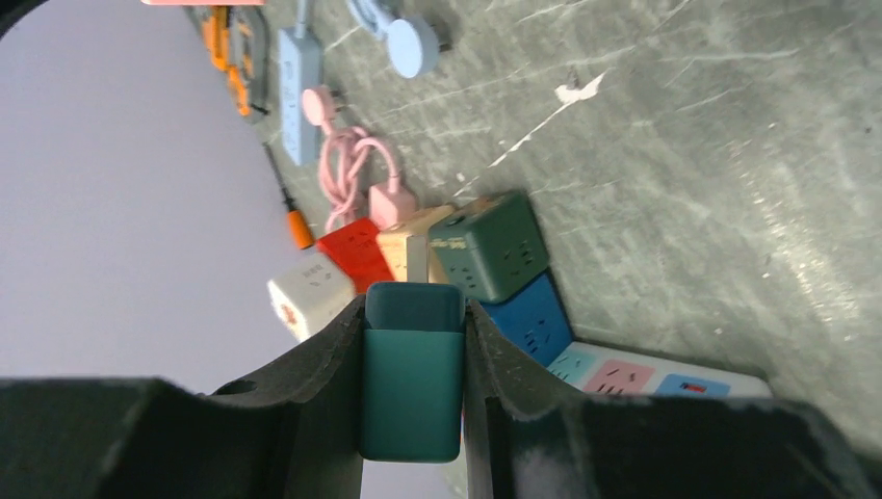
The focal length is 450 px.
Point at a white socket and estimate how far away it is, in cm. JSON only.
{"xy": [313, 290], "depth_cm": 39.7}
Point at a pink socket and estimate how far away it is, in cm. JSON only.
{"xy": [319, 108], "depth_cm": 44.0}
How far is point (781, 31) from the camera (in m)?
0.17
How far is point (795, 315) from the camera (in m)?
0.21
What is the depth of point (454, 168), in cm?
36.7
